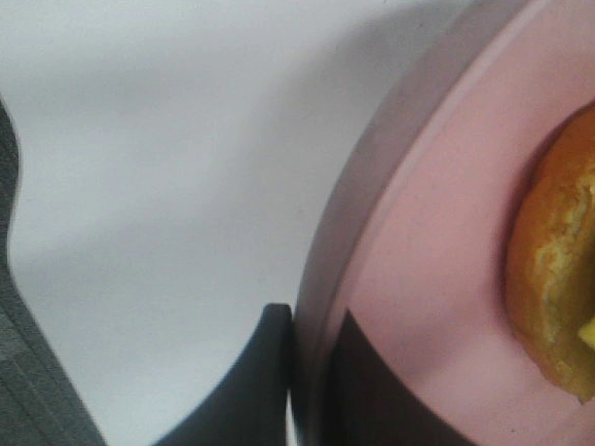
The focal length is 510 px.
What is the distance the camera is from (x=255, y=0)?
19.0cm

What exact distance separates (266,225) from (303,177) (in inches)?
1.07

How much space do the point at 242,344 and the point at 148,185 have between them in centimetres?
9.4

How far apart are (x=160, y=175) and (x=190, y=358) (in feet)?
0.296

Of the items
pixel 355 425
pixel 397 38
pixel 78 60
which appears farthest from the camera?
pixel 397 38

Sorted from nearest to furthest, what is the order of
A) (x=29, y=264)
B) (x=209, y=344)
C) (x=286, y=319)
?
(x=286, y=319) < (x=29, y=264) < (x=209, y=344)

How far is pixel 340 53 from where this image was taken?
212 millimetres

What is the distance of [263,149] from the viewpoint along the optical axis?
0.215 m

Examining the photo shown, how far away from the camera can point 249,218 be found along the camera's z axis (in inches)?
8.85

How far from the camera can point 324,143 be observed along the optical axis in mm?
226

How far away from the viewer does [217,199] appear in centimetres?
21.5

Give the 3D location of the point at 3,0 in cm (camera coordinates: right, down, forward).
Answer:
(-9.1, -6.9, 15.9)

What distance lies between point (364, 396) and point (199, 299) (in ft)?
0.524

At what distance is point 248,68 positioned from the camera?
0.652 feet

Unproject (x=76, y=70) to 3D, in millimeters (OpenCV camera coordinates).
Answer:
(-75, -52, 175)

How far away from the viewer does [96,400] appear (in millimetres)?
230

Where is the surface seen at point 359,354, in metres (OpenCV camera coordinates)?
(0.011, 0.024, 0.093)

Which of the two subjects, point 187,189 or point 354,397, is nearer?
point 354,397

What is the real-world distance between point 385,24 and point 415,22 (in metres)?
0.015

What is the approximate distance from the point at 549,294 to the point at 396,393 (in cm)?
6.5

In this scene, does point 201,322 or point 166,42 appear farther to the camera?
point 201,322

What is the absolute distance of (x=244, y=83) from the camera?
0.200m

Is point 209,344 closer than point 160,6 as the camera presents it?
No
